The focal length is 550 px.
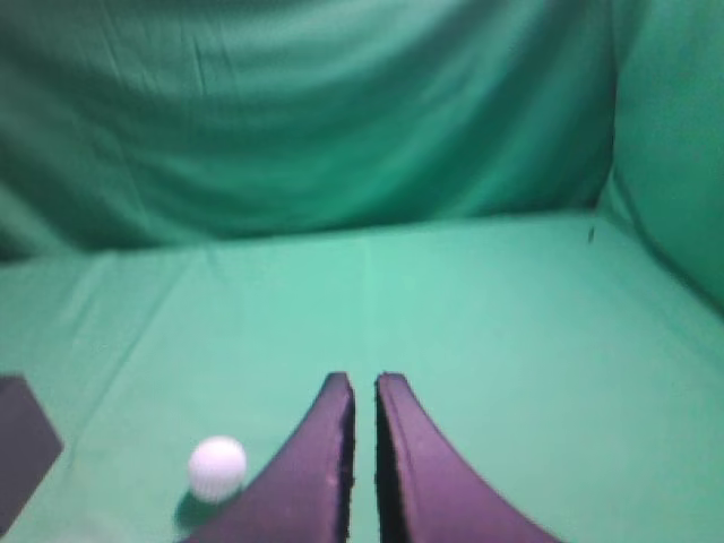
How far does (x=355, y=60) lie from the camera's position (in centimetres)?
67.2

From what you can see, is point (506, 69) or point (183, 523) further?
point (506, 69)

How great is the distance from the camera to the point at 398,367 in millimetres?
490

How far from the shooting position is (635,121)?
2.076 ft

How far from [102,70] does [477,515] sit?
2.494 ft

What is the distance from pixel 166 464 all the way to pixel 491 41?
1.827 feet

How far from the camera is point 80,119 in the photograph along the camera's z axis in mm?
731

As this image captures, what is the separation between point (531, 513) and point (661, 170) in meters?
0.40

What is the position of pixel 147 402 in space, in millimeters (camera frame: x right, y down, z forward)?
(-191, 133, 492)

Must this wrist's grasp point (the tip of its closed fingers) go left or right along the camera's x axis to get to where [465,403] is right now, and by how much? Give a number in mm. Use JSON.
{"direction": "right", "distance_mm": 81}

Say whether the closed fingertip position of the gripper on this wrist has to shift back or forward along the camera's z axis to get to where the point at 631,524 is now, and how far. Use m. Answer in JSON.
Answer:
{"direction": "forward", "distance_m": 0.215}

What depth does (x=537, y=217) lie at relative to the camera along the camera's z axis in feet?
2.37

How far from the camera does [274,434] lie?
0.44 m

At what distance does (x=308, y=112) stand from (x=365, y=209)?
153 mm

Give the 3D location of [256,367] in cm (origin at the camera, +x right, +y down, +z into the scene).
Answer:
(-10.1, 10.8, 51.7)

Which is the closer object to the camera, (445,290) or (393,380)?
(393,380)

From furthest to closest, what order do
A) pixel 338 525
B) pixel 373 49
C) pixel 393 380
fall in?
pixel 373 49 > pixel 393 380 > pixel 338 525

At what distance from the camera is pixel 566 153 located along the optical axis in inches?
28.31

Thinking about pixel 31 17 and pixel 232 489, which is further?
pixel 31 17

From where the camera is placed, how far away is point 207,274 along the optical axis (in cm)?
69.8

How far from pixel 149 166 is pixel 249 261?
0.654ft

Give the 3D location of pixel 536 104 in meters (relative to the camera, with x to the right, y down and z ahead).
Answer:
(0.213, -0.181, 0.690)

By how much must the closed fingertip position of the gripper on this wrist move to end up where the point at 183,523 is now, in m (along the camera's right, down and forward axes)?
(-0.120, 0.157, 0.255)

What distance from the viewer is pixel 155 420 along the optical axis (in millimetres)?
470

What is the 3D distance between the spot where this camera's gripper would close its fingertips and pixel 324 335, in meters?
0.43

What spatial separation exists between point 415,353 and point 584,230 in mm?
307

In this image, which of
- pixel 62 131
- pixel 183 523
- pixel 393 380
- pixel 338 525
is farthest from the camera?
pixel 62 131
